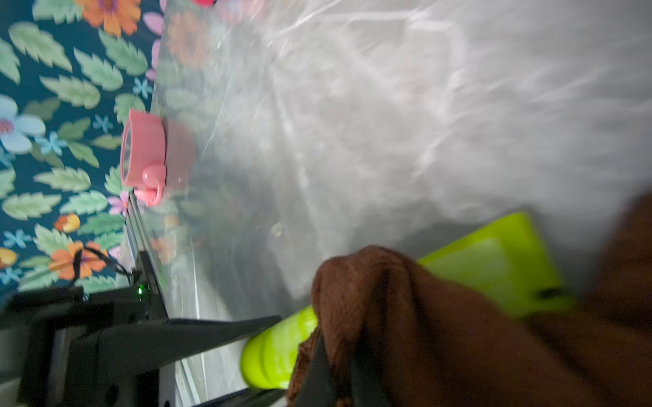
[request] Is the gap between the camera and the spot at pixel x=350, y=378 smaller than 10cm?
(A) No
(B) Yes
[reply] (B)
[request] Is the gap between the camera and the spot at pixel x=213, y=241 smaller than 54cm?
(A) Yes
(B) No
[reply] (A)
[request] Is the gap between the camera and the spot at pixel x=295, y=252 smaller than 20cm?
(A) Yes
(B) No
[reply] (A)
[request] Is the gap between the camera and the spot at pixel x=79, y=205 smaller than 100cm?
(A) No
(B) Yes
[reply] (B)
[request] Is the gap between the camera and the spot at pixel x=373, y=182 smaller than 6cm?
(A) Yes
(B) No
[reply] (B)
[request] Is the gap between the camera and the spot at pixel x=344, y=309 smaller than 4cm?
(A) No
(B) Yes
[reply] (A)
